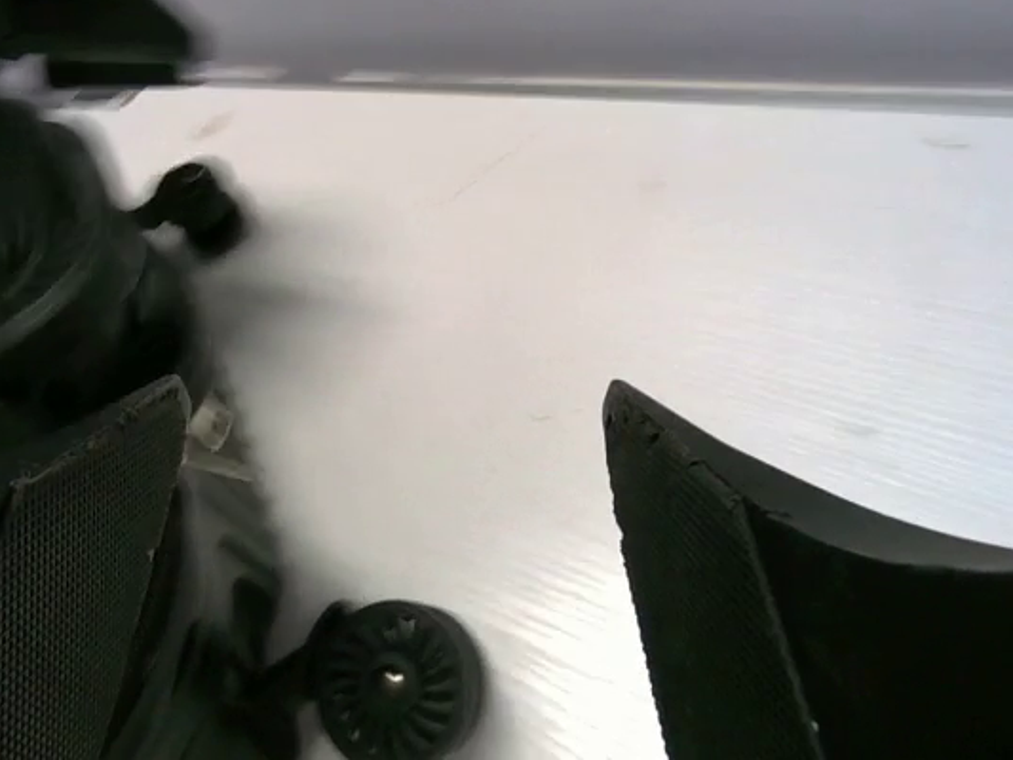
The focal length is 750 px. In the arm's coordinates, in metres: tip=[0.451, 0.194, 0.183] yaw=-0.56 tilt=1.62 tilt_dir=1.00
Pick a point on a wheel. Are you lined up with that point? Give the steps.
Wheel: pixel (396, 669)
Where the gripper would land, going straight down: (574, 652)
Gap right in the image: about -0.054 m
Gap up in the image: about -0.009 m
Image right, in the arm's axes = (cos(yaw), sin(yaw)) = (cos(-0.56), sin(-0.56)) = (0.847, -0.531)
Image up, in the arm's axes = (-sin(yaw), cos(yaw)) = (0.531, 0.847)
Move = gap right * image right + gap up * image up = -0.054 * (0.847, -0.531) + (-0.009) * (0.531, 0.847) = (-0.051, 0.021) m
Goal = tip + move = (0.451, 0.194) + (-0.051, 0.021) = (0.400, 0.215) m
Distance to move = sqrt((-0.051)^2 + 0.021^2) = 0.055 m
Lined up (within 0.02 m)? 0.055 >= 0.02, so no
